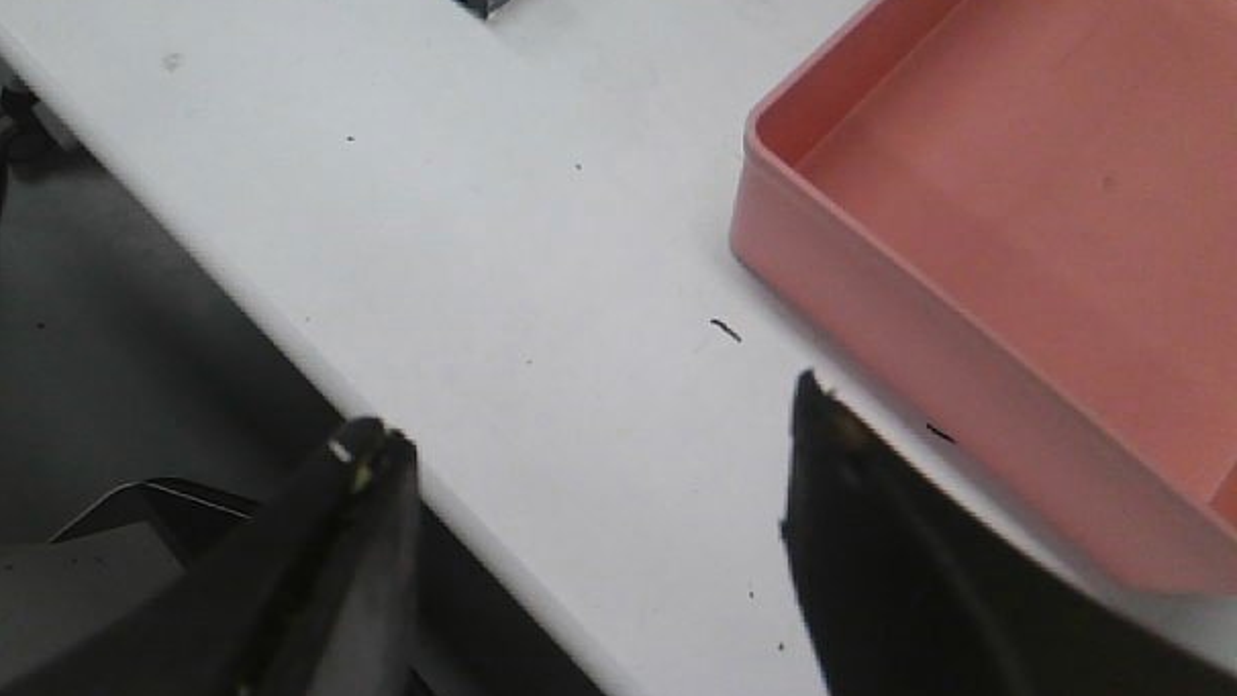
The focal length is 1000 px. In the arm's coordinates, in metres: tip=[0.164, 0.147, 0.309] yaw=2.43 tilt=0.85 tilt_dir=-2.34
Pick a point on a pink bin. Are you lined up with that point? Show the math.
Pink bin: pixel (988, 186)
Spot straight below the gripper: (554, 665)
Gap right in the picture ≈ 0.201 m
Gap up in the picture ≈ 0.199 m
Picture right, in the arm's axes = (cos(yaw), sin(yaw)) = (cos(2.43), sin(2.43)) = (-0.757, 0.653)
Picture up, in the arm's axes = (-sin(yaw), cos(yaw)) = (-0.653, -0.757)
Move = gap right × picture right + gap up × picture up = 0.201 × (-0.757, 0.653) + 0.199 × (-0.653, -0.757) = (-0.282, -0.019) m
New position = tip + move = (0.164, 0.147) + (-0.282, -0.019) = (-0.118, 0.128) m
Distance to move = √((-0.282)² + (-0.019)²) = 0.283 m
Lined up (within 0.02 m)? 0.283 ≥ 0.02, so no
